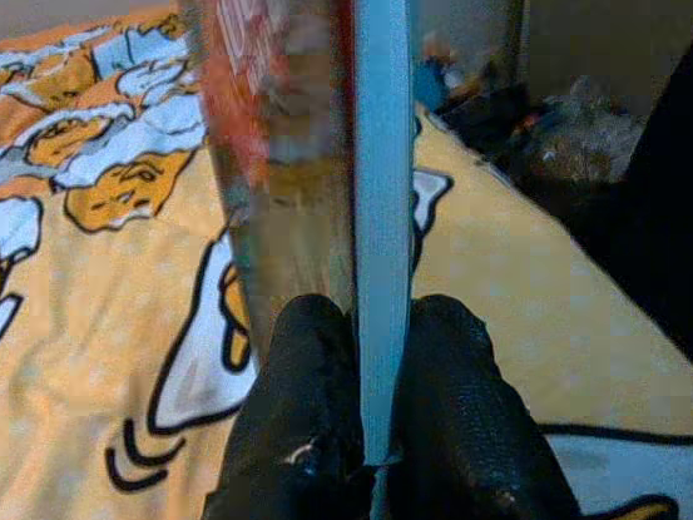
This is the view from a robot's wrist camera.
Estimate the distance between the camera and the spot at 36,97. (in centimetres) 73.3 centimeters
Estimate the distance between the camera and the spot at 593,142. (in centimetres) 105.1 centimeters
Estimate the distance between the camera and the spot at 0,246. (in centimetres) 42.4 centimeters
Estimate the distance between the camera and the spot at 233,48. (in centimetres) 14.8 centimeters
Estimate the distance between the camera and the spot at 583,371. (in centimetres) 27.4 centimeters
